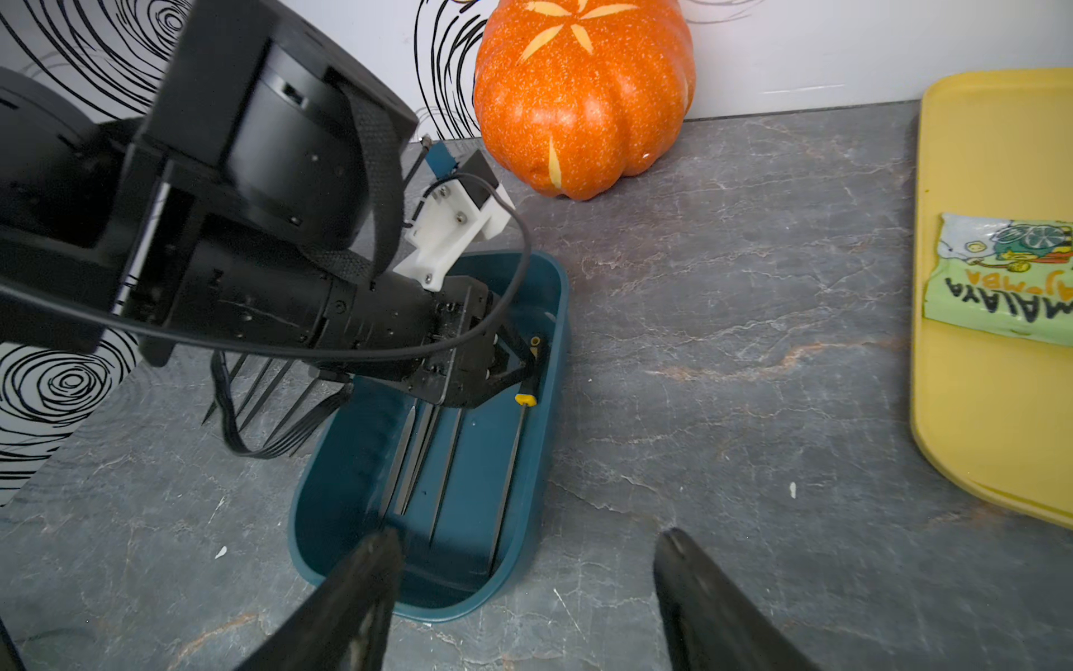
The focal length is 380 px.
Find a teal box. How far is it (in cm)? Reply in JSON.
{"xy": [311, 523], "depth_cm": 24.8}
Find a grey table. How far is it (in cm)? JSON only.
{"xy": [725, 348], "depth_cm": 28.6}
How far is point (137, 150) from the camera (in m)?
0.111
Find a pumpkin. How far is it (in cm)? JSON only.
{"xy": [580, 98], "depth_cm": 33.1}
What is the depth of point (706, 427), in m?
0.260
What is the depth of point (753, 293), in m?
0.305
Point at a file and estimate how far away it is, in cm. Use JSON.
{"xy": [514, 464], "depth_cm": 28.2}
